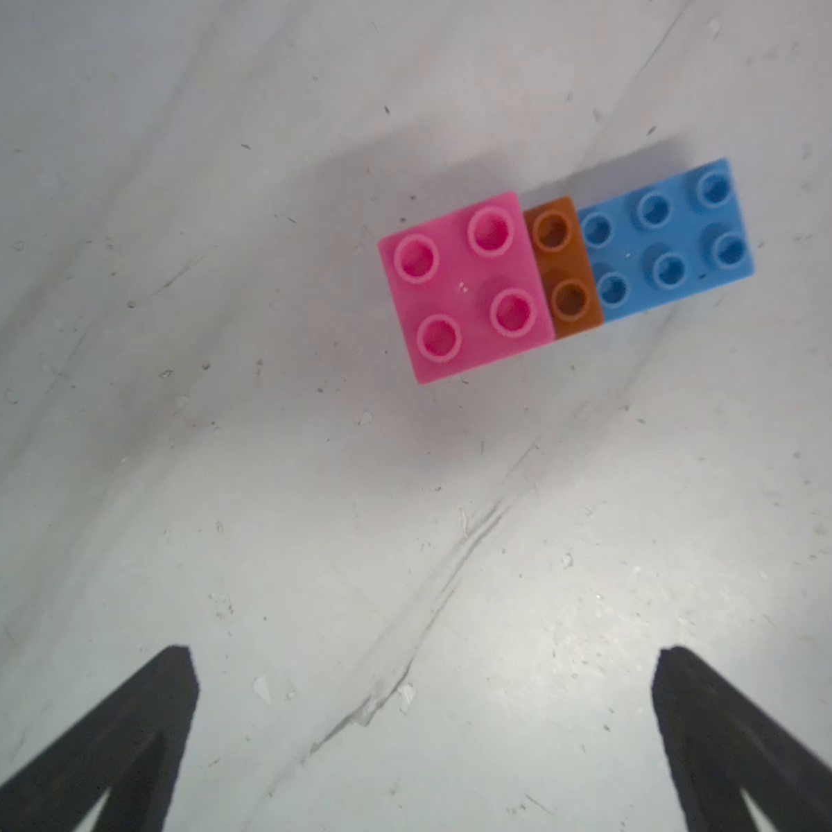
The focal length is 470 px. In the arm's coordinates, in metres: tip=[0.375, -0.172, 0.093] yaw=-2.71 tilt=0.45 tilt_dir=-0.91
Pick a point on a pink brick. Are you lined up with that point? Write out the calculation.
Pink brick: pixel (466, 288)
Going straight down, the gripper lands at: (454, 554)
Offset right in the picture ≈ 0.007 m
Offset up in the picture ≈ 0.075 m
Picture right, in the arm's axes = (cos(yaw), sin(yaw)) = (cos(-2.71), sin(-2.71)) = (-0.908, -0.418)
Picture up, in the arm's axes = (-sin(yaw), cos(yaw)) = (0.418, -0.908)
Move = offset right × picture right + offset up × picture up = 0.007 × (-0.908, -0.418) + 0.075 × (0.418, -0.908) = (0.025, -0.071) m
New position = tip + move = (0.375, -0.172) + (0.025, -0.071) = (0.400, -0.243) m
Distance to move = √(0.025² + (-0.071)²) = 0.075 m
Lined up (within 0.02 m)? 0.075 ≥ 0.02, so no
